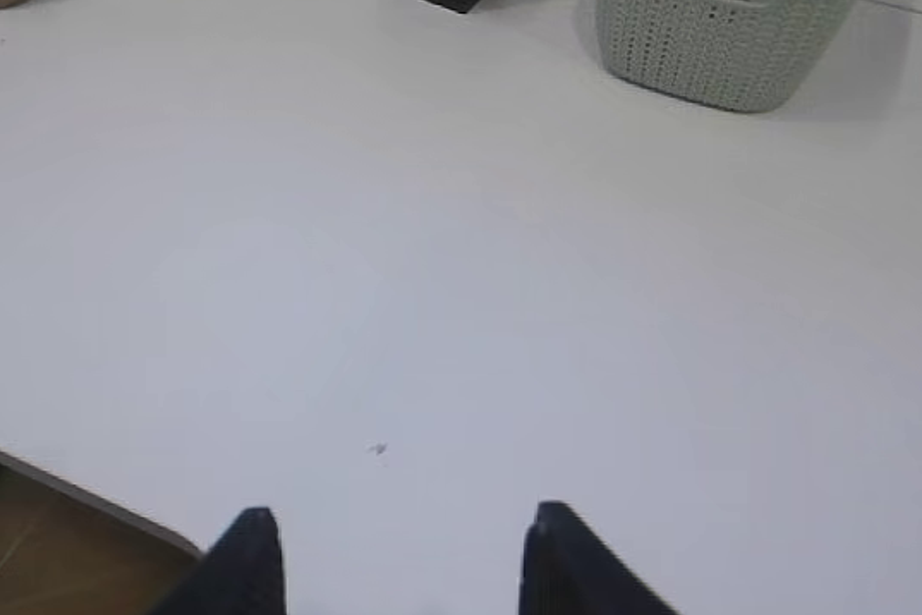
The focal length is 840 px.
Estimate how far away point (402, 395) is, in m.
0.394
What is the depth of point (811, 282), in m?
0.441
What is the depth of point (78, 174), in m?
0.485
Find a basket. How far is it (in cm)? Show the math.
Location: (718, 50)
Edges: (600, 42), (828, 42)
Apparent size = 828 - 600 = 228 px
Physical size ≈ 13.2 cm
Distance from the camera = focal length × physical size / apparent size = 840 × 13.2 / 228 = 48.6 cm
